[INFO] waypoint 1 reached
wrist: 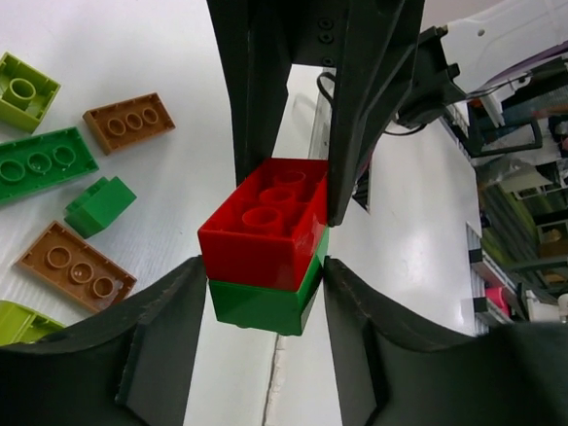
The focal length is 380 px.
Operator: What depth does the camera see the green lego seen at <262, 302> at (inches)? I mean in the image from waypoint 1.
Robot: 4.8 inches
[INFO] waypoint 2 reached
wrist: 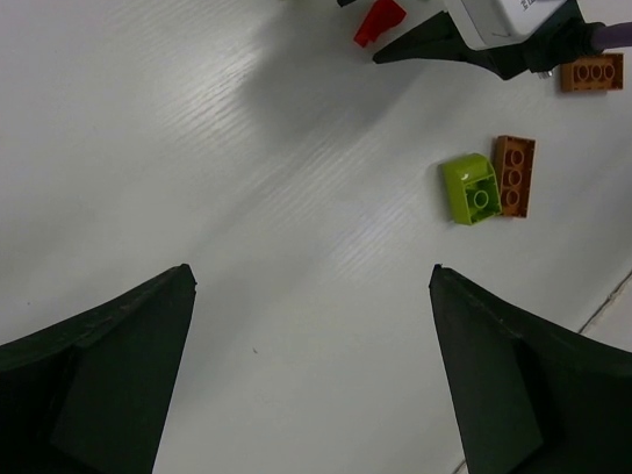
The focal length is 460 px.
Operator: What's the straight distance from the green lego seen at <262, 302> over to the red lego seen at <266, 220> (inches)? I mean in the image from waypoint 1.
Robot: 1.1 inches
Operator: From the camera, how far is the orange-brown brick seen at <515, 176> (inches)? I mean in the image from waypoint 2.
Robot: 14.2 inches
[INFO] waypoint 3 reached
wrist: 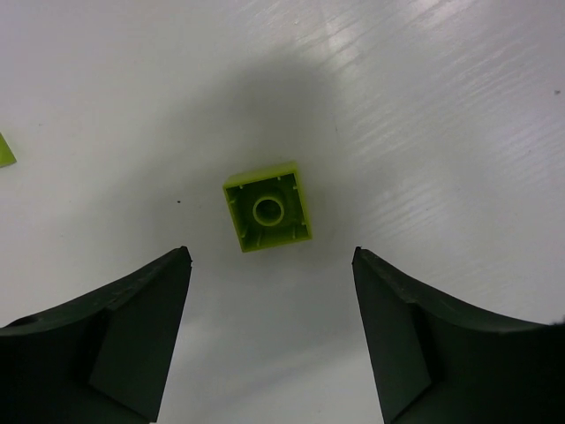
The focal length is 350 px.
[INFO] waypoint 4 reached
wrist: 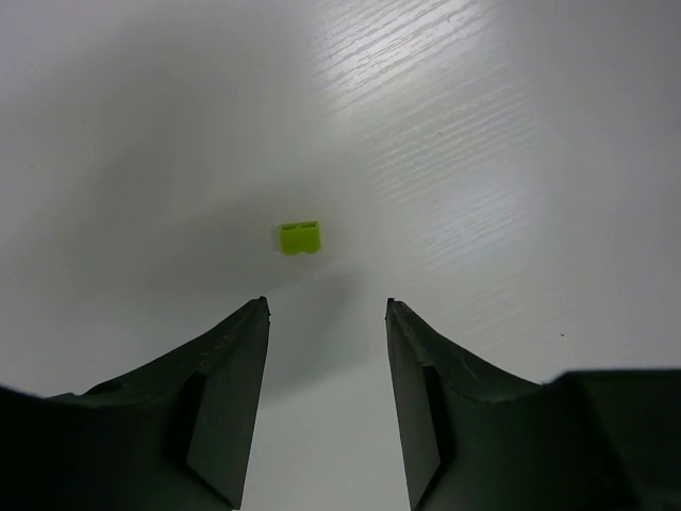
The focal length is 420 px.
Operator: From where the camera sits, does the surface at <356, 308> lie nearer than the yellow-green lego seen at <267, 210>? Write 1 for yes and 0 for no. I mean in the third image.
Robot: 0
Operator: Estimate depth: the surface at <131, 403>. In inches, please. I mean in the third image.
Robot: 3.7 inches
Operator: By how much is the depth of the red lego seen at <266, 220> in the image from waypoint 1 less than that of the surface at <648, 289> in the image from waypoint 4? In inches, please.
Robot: 3.0 inches
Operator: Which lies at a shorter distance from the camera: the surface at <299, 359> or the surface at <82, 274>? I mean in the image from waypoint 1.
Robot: the surface at <82, 274>
